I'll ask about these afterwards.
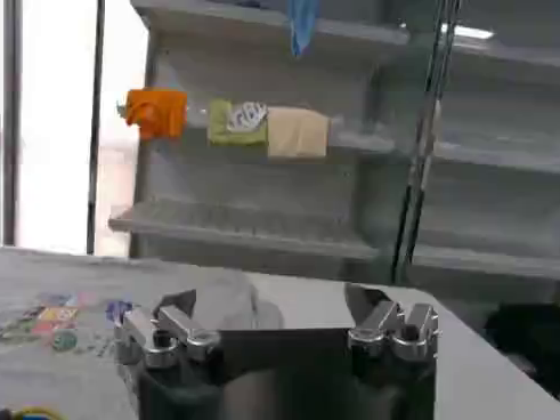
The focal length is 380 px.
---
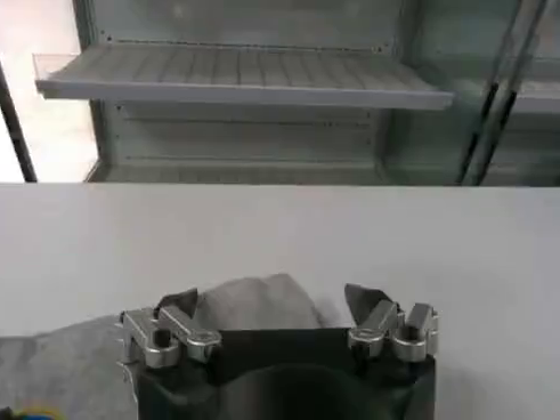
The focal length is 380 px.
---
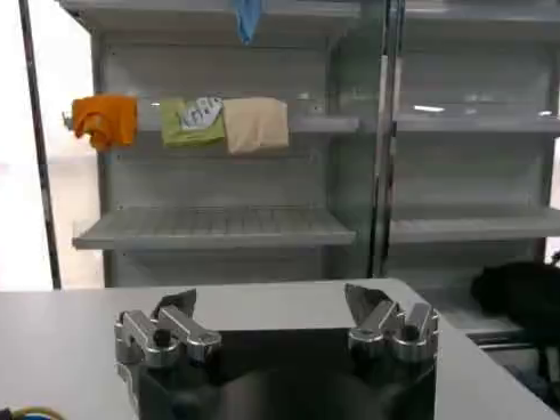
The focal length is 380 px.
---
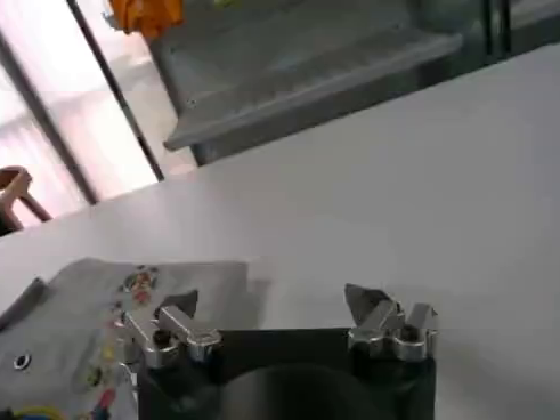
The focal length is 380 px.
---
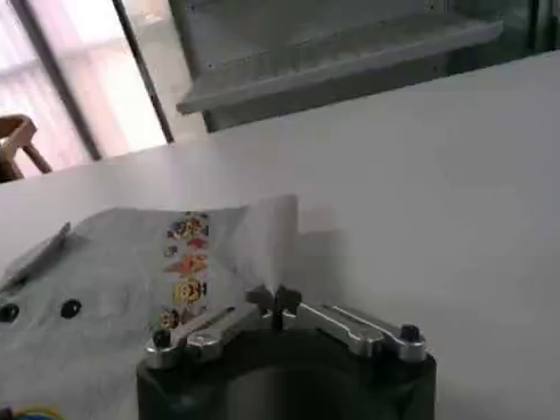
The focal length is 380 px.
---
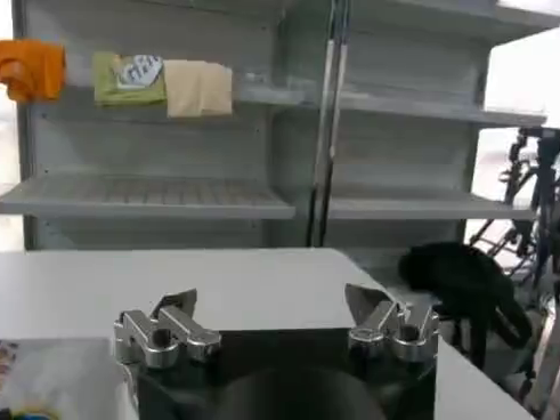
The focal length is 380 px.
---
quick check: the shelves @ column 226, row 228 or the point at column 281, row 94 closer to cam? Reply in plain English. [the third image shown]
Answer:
Looking at the shelves @ column 226, row 228 and the point at column 281, row 94, the camera sits closer to the shelves @ column 226, row 228.
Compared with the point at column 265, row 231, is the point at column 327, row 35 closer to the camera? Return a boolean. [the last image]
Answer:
true
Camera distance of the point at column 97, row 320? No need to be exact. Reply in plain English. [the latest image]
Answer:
The point at column 97, row 320 appears at a camera distance of 0.4 meters.
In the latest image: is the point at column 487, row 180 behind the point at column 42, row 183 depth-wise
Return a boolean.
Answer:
true
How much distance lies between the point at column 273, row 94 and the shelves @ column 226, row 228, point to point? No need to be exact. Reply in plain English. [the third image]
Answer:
The vector from the point at column 273, row 94 to the shelves @ column 226, row 228 has a length of 0.6 meters.
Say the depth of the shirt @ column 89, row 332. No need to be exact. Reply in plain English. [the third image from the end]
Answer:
The z-distance from the camera to the shirt @ column 89, row 332 is 0.3 meters.
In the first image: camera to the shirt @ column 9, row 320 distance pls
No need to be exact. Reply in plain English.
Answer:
The distance from the camera to the shirt @ column 9, row 320 is 0.4 meters.
